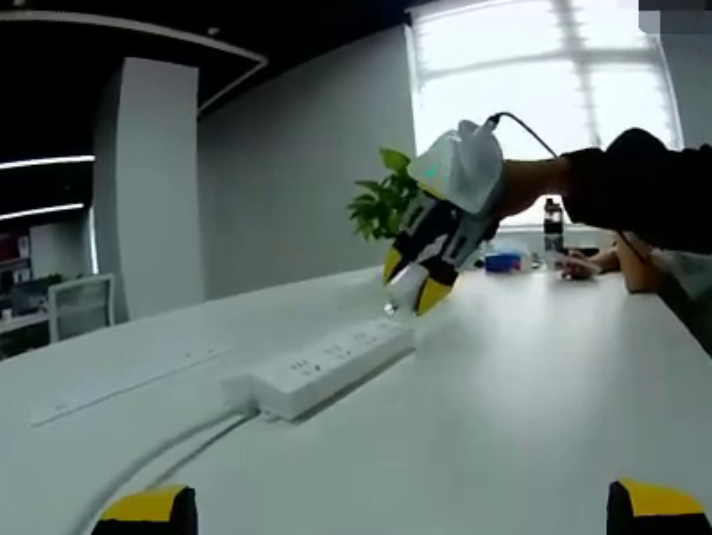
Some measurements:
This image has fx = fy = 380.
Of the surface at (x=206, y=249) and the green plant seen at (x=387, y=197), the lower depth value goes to the green plant seen at (x=387, y=197).
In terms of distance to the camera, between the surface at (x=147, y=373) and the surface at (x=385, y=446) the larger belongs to the surface at (x=147, y=373).
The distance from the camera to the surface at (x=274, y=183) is 128.5 inches.
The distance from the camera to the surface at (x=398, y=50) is 99.3 inches.
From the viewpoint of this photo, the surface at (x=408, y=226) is 16.6 inches away.
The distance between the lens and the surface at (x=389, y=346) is 15.2 inches.
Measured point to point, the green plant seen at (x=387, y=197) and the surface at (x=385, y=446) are 32.5 inches apart.
